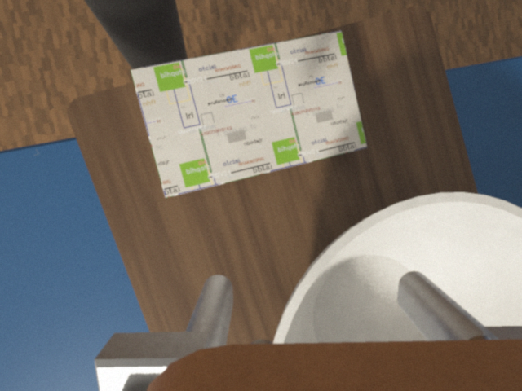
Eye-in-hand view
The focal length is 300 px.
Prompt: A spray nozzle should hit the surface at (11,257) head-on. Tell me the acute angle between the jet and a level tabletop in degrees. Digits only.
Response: 90

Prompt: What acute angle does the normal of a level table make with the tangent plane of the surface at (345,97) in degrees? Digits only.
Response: 90

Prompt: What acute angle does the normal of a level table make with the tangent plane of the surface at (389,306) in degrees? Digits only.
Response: 90

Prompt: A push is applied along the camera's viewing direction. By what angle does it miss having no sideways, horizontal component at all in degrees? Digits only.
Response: 9

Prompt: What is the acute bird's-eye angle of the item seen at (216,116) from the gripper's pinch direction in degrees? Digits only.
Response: 13

